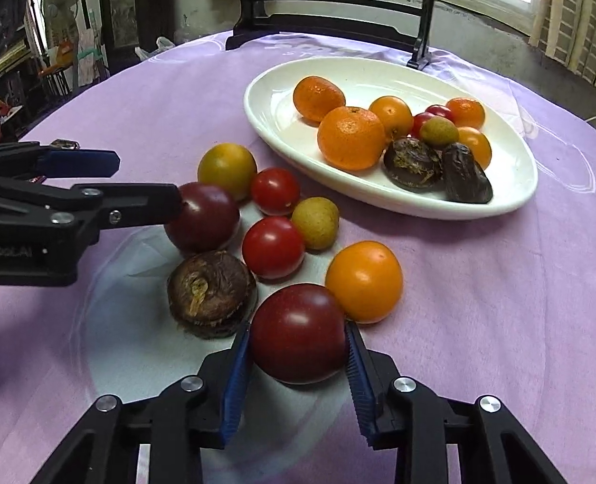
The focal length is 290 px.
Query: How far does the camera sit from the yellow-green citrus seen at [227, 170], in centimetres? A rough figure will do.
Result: 16 cm.
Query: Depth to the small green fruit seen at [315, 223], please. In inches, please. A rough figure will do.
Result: 6 in.
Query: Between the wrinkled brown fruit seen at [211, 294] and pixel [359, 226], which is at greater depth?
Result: Pixel [359, 226].
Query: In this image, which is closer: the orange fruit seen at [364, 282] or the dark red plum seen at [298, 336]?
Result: The dark red plum.
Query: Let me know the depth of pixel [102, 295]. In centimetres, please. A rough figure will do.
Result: 14 cm.
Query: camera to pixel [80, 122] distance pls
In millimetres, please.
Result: 286 mm.
